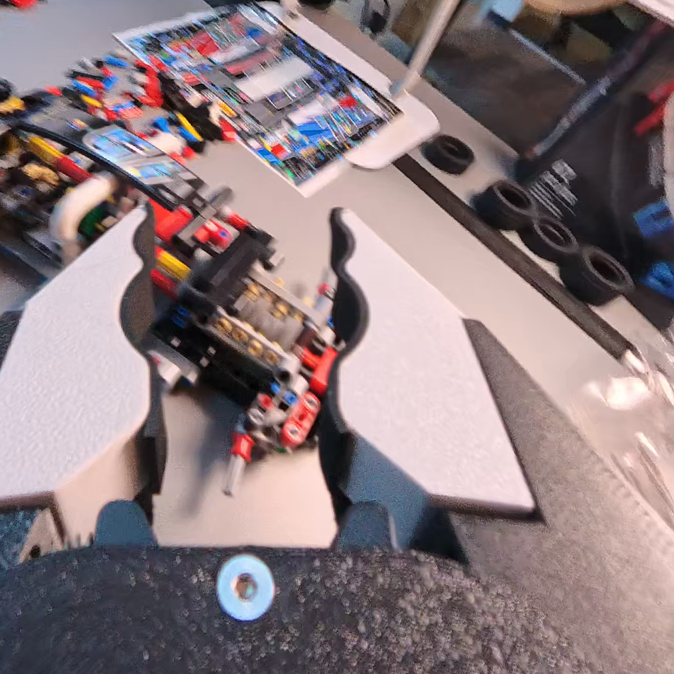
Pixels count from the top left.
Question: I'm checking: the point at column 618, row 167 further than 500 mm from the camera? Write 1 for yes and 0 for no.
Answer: 0

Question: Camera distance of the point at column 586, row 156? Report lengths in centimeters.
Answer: 40.2 cm

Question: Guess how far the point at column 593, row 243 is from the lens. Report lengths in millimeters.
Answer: 424 mm

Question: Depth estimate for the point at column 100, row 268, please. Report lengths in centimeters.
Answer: 9.5 cm

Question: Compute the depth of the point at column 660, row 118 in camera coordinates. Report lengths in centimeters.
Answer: 36.1 cm

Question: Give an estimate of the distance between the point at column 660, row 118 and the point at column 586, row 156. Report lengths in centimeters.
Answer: 5.1 cm

